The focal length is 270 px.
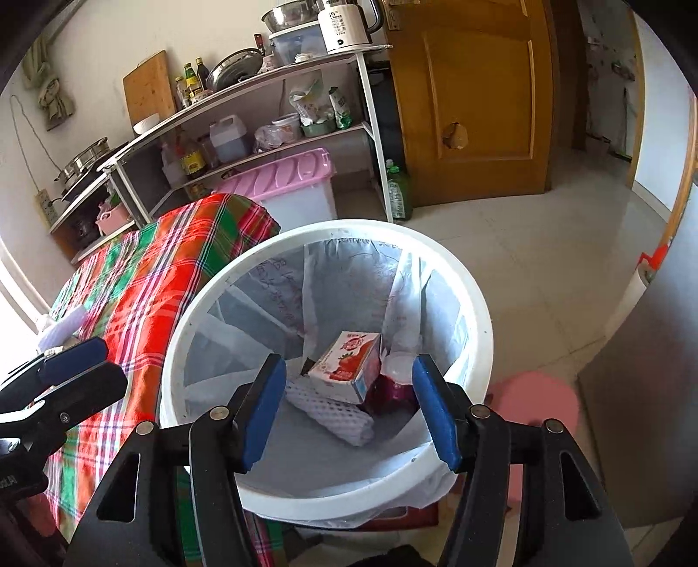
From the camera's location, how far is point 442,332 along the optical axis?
0.21 metres

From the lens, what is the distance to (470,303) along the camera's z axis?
0.514 ft

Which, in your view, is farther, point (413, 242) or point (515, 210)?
point (515, 210)

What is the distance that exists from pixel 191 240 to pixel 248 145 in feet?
3.15

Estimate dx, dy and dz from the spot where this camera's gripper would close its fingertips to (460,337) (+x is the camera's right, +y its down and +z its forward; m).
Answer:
(0.076, -0.007, 0.041)

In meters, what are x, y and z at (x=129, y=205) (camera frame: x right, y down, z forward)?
(-0.905, -0.367, 0.798)

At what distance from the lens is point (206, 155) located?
3.349 feet

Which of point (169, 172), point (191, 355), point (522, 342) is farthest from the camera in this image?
point (169, 172)

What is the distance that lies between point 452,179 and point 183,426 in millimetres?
1233

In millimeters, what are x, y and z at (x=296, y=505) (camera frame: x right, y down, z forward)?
(-24, 100, 96)

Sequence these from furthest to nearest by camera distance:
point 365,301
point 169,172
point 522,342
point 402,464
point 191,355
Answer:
point 169,172 → point 522,342 → point 365,301 → point 191,355 → point 402,464

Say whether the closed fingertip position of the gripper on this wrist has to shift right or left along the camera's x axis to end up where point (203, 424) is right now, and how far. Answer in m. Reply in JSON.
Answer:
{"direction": "left", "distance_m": 0.044}

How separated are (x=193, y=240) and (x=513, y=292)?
87.2cm

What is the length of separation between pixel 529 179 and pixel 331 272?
129.9cm

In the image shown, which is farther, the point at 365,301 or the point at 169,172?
the point at 169,172

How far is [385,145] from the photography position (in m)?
1.01

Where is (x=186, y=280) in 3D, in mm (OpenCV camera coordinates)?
(-178, -15, 260)

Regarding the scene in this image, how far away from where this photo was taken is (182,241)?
0.32m

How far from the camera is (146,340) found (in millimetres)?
197

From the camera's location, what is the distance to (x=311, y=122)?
94.9 cm

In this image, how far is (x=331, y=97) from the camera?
88.6cm

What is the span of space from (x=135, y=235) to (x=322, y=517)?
0.53 metres

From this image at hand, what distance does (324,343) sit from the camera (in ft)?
1.05

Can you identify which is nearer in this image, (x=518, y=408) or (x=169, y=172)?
(x=518, y=408)

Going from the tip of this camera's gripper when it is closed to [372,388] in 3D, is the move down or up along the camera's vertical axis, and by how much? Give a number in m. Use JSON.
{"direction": "down", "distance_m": 0.055}

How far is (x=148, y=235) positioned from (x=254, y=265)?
0.988 feet

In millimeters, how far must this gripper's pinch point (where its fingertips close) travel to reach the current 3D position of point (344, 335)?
161
